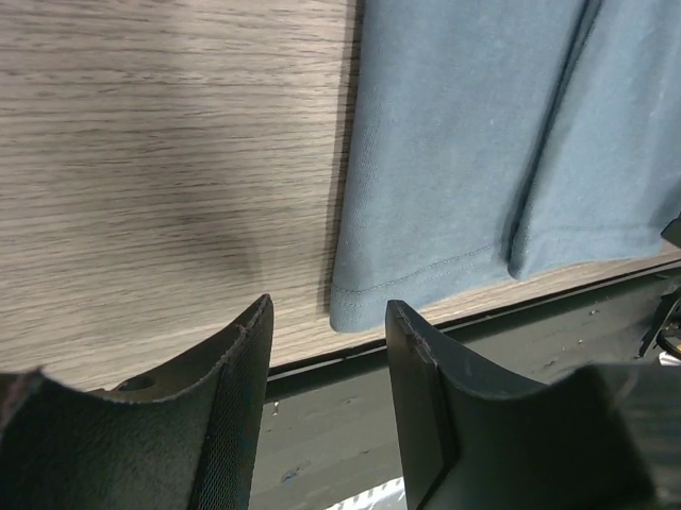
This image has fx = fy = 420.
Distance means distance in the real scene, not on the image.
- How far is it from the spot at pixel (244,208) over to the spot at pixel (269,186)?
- Around 1.1 cm.
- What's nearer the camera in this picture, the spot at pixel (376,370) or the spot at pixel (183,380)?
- The spot at pixel (183,380), by the look of it.
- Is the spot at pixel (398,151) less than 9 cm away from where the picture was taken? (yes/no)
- no
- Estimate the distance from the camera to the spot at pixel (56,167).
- 10.8 cm.
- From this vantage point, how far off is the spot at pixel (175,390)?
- Maybe 7.2 cm.
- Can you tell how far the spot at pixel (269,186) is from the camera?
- Close to 13.7 cm.
